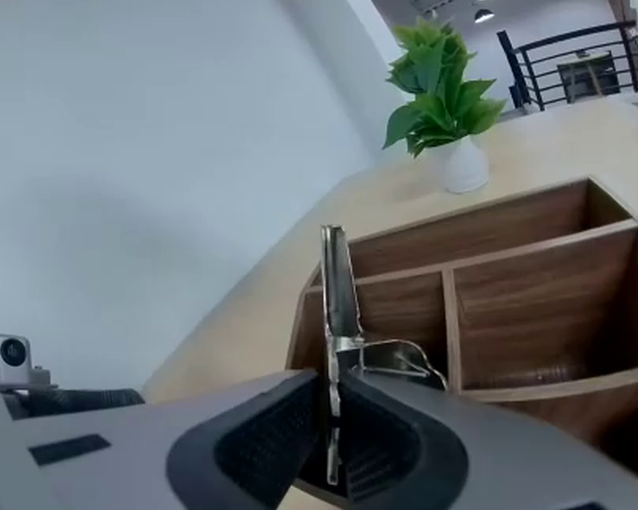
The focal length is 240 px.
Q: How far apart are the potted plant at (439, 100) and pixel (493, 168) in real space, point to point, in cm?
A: Around 19.0 cm, point to point.
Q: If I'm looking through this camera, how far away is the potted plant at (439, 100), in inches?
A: Maybe 10.8 in.
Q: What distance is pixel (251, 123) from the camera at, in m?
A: That's 0.726 m.
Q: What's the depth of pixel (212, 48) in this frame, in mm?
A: It's 624 mm away.
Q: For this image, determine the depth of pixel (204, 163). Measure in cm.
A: Roughly 61.1 cm.
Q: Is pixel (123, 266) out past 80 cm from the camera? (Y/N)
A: N
